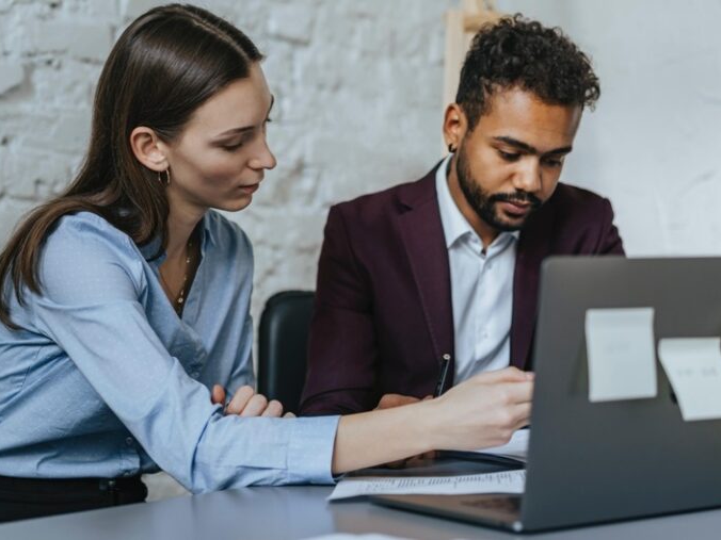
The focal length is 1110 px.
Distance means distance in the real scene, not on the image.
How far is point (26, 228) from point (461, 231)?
834mm

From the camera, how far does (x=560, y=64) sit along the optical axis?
201cm

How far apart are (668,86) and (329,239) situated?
1.08m

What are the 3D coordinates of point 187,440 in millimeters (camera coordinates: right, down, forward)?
(-200, 197, 1281)

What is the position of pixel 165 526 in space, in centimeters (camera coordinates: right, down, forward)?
(-19, 25, 109)

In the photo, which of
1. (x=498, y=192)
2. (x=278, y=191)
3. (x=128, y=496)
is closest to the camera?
(x=128, y=496)

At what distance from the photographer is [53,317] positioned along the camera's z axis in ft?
4.77

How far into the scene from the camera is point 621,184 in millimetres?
2824

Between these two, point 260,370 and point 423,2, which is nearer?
point 260,370

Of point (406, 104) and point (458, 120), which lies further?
point (406, 104)

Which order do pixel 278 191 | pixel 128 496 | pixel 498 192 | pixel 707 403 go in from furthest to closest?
pixel 278 191
pixel 498 192
pixel 128 496
pixel 707 403

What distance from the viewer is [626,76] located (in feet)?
9.21

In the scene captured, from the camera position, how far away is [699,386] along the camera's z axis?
112 cm

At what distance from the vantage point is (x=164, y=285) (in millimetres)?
1723

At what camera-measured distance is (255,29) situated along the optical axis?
8.86 feet

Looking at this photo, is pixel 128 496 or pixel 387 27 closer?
pixel 128 496

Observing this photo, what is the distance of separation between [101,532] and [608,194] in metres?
2.05

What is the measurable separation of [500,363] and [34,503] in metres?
0.87

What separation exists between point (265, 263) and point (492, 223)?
865 mm

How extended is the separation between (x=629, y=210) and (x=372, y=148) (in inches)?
27.0

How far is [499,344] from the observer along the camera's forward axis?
6.65 feet

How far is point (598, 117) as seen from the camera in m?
2.88

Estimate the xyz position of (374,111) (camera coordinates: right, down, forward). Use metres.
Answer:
(0.04, -0.42, 2.95)
